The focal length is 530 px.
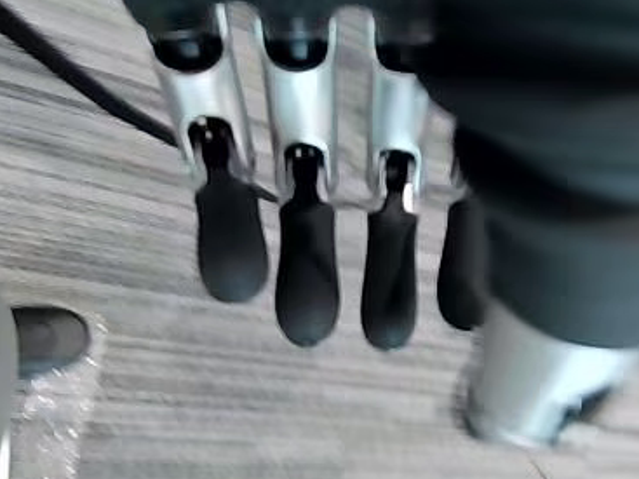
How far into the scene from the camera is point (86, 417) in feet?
1.817

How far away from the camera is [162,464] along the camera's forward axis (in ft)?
1.879

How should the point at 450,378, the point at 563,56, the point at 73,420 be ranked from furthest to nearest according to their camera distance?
the point at 450,378 > the point at 73,420 > the point at 563,56

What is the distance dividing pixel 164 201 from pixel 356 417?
348 millimetres

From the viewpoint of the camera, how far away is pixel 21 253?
545mm

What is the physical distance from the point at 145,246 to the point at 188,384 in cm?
15.9

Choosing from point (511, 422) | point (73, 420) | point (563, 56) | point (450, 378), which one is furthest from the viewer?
point (450, 378)

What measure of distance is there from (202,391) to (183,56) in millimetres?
538

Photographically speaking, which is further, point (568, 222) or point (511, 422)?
point (511, 422)

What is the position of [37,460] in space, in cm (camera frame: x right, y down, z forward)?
(-27.9, 22.1, 53.3)

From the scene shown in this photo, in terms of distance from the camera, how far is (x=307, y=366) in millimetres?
640

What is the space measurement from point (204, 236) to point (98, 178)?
498 mm

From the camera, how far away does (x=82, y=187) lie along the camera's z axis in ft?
1.879

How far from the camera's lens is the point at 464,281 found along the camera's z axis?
0.128 meters

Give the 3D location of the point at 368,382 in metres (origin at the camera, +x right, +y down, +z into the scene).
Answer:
(0.065, 0.185, 0.667)

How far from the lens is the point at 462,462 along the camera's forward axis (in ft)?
2.305

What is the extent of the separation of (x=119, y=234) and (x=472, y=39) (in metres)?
0.566

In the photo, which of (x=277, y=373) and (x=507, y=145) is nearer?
(x=507, y=145)

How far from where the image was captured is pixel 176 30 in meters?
0.102

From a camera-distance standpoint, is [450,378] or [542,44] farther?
[450,378]

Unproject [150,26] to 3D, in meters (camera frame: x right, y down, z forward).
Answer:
(-0.030, -0.037, 0.100)

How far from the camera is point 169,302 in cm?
59.4

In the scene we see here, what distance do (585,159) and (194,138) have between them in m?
0.086
